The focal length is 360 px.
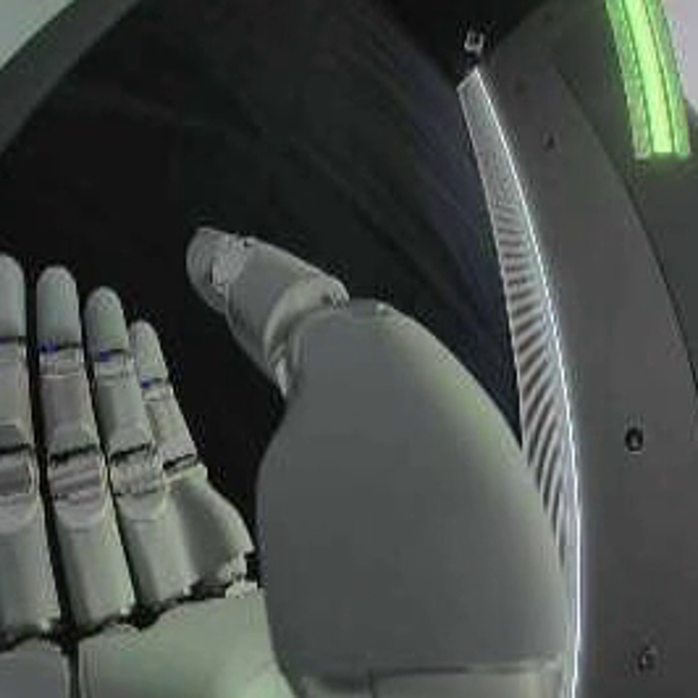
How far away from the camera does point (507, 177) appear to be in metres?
2.13

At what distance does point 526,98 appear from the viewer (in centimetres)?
211.1

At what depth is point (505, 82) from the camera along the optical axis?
2.27 meters

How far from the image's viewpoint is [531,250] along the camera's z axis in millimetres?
1947

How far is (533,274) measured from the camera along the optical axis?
188.8cm

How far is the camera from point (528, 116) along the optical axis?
6.841 ft
